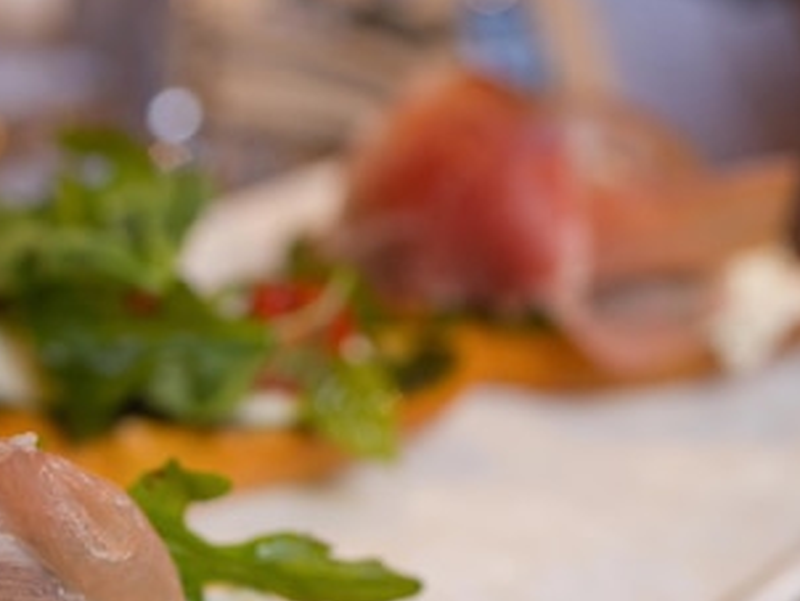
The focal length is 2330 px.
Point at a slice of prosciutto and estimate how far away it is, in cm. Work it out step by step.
Location: (552, 215)
Endpoints: (350, 184), (780, 242)
Apparent size = sqrt((780 - 350)^2 + (242 - 184)^2) = 434 px
Real size: about 7.5 cm
Distance = focal length * real size / apparent size = 2330 * 7.5 / 434 = 40.3 cm
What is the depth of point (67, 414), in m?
0.347
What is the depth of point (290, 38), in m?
0.508
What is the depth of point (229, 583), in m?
0.295
